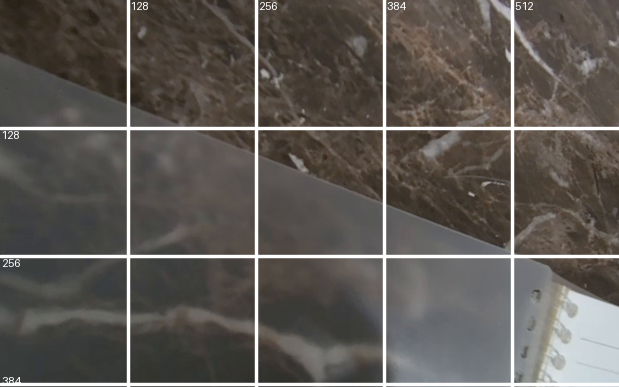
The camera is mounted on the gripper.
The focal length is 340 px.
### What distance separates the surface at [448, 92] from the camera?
Looks like 136 mm.

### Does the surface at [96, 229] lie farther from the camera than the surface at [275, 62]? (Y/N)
N

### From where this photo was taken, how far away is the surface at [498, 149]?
Close to 139 mm.

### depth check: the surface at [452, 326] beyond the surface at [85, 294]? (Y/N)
Y

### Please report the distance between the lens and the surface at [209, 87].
It's about 107 mm away.

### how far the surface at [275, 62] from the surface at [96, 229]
Looks like 67 mm.

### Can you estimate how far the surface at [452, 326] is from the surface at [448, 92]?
Just about 88 mm.

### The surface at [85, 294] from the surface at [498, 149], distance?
Roughly 150 mm in a straight line.

